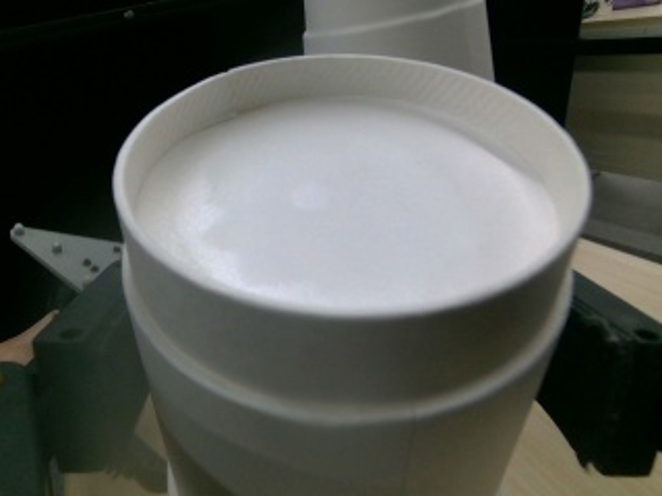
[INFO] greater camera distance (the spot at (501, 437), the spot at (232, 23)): spot at (232, 23)
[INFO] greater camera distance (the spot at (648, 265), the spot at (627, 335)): spot at (648, 265)
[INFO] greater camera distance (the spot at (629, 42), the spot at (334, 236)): spot at (629, 42)
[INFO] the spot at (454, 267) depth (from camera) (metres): 0.062
